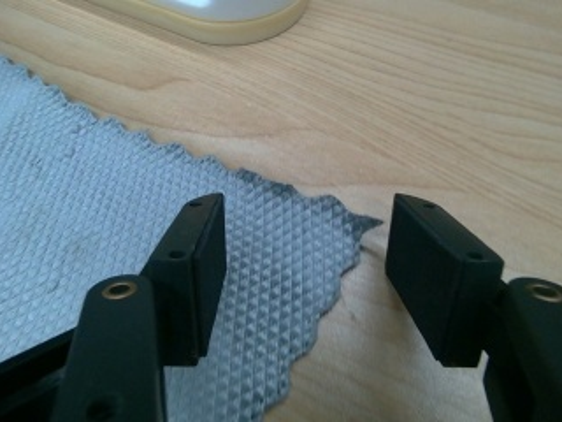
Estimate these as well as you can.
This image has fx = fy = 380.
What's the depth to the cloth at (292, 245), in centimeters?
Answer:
Roughly 11.0 centimeters
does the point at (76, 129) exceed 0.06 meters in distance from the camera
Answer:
Yes
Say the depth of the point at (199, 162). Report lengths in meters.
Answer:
Roughly 0.126 meters
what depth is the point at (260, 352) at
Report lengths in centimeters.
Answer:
Roughly 9.6 centimeters
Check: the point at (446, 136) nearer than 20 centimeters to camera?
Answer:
Yes
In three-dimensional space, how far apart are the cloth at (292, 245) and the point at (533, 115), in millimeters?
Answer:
Roughly 101 millimeters
